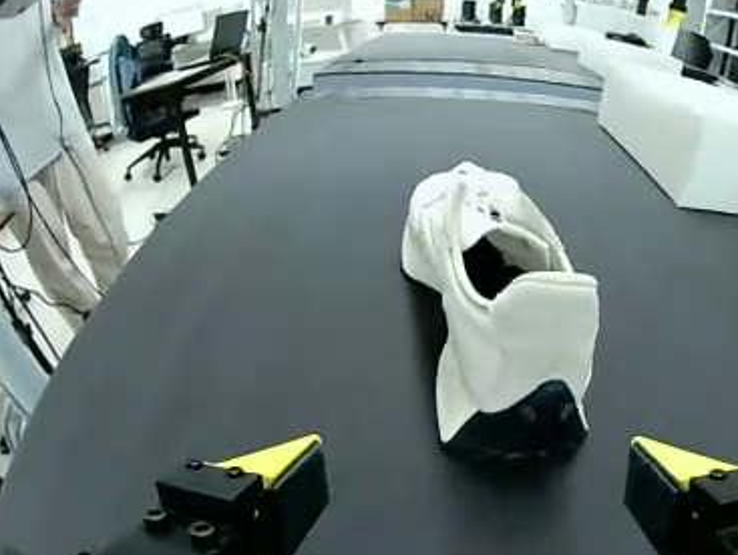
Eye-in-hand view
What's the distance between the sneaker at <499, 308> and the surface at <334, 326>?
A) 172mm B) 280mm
A)
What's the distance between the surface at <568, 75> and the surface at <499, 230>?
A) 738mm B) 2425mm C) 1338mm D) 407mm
C)
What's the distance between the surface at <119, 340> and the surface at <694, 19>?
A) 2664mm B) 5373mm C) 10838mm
B)
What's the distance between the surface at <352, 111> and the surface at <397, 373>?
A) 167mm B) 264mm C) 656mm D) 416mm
C)
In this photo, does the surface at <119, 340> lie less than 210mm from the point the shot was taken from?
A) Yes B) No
B)
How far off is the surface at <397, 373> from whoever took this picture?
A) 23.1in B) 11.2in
B)
